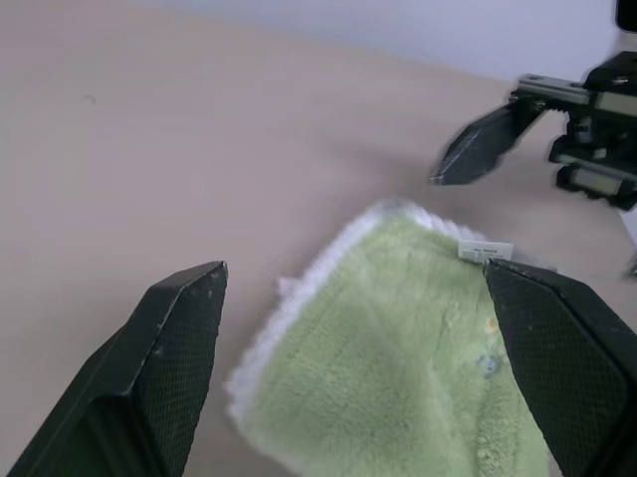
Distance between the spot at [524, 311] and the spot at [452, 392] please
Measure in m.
Approx. 0.094m.

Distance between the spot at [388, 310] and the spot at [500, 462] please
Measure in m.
Approx. 0.074m.

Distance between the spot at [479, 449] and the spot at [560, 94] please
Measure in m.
Approx. 0.163m.

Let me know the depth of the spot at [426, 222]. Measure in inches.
Approx. 9.3in.

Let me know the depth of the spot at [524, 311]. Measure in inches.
Approx. 3.3in.

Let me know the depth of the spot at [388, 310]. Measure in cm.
Approx. 18.7cm.

